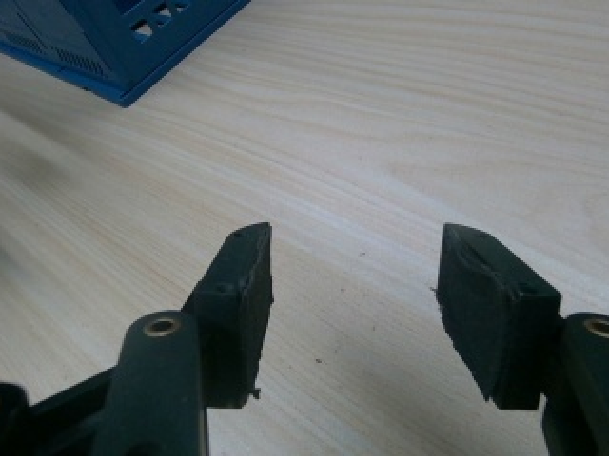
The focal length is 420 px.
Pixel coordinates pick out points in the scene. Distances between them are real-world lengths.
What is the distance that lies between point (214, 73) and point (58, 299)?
0.16m

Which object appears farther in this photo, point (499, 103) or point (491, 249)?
point (499, 103)

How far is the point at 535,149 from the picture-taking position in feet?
0.55

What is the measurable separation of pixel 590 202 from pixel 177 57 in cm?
24.9

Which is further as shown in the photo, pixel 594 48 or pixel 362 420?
pixel 594 48

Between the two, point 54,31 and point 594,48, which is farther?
point 54,31

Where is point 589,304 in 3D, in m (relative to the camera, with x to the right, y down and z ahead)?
(0.092, 0.025, 0.130)

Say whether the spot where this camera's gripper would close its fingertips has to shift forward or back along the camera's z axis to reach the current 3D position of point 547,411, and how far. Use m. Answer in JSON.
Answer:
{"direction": "back", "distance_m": 0.043}

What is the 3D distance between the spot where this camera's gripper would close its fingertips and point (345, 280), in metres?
0.05

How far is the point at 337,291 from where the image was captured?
0.510ft

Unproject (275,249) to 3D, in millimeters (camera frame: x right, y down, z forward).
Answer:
(-12, 9, 173)

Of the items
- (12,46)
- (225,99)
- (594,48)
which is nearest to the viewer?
(594,48)

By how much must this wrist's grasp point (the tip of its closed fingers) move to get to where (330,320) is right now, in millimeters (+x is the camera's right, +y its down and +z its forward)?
(-3, 27, 38)

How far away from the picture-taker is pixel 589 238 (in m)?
0.14

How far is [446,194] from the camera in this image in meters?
0.17

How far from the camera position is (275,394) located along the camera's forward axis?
5.52 inches

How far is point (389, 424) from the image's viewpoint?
0.414 ft

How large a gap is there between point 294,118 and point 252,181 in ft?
0.14

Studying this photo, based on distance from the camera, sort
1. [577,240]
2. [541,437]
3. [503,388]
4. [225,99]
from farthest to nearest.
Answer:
[225,99], [577,240], [541,437], [503,388]

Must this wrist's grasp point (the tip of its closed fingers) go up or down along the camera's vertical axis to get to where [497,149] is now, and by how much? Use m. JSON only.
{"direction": "up", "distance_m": 0.040}

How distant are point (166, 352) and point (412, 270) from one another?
10.8 cm

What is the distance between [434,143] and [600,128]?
0.218 feet

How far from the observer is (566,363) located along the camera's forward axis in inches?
2.47

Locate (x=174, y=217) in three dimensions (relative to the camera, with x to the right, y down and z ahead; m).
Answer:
(-0.062, -0.005, 0.198)

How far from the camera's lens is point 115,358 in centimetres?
16.4

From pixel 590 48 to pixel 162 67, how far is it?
24.1 cm

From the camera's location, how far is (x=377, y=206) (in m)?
0.17
